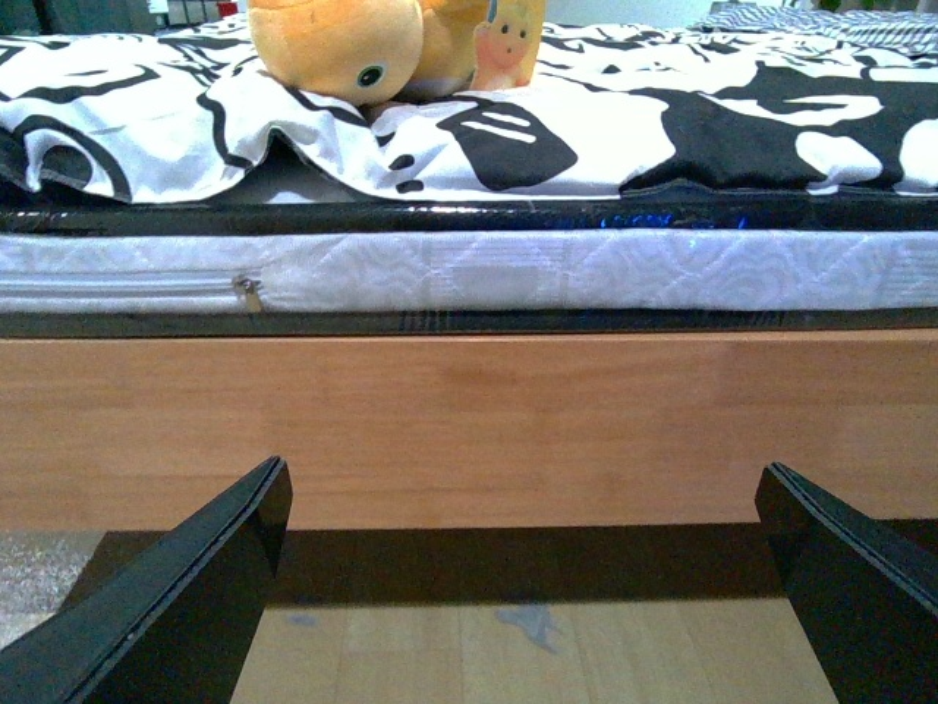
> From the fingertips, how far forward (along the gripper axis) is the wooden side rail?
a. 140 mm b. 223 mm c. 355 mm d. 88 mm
b.
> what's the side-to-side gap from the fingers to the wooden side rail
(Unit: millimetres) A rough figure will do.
7 mm to the left
